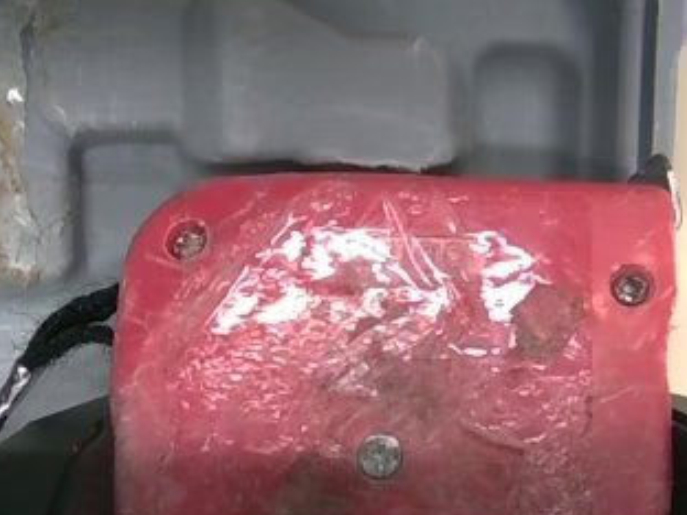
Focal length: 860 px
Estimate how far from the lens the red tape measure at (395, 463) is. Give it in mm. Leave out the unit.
83
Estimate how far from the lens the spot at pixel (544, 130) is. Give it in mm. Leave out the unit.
117
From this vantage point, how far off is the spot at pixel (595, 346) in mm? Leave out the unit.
86
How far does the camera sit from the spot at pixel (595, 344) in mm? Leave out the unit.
86
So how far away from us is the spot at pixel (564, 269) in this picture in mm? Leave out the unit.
87
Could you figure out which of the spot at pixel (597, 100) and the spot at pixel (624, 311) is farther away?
spot at pixel (597, 100)
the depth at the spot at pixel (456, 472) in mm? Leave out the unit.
83
